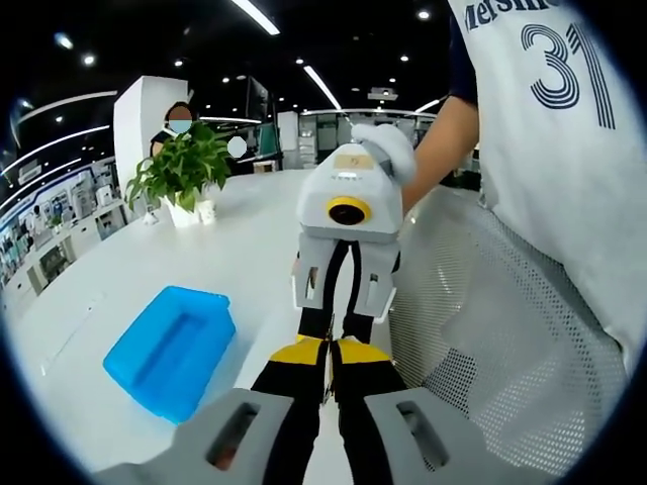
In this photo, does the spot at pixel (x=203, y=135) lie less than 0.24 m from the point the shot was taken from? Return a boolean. false
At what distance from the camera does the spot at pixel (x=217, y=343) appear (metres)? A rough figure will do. roughly 0.20 m
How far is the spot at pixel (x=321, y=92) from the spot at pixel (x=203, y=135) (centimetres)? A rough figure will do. roughly 490 cm
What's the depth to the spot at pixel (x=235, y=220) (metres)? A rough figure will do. roughly 0.63 m
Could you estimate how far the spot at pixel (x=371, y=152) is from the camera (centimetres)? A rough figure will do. roughly 13 cm
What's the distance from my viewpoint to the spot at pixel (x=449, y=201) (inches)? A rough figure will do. roughly 10 in
